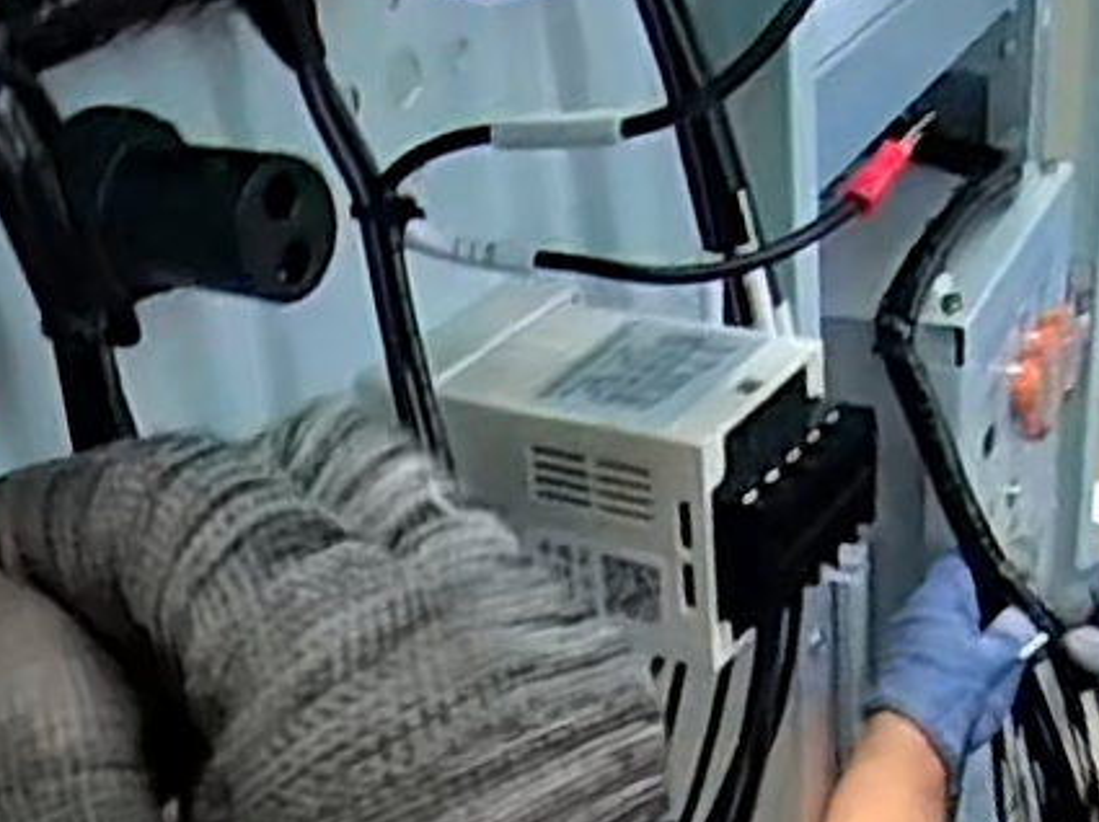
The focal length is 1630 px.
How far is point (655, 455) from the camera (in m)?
0.28
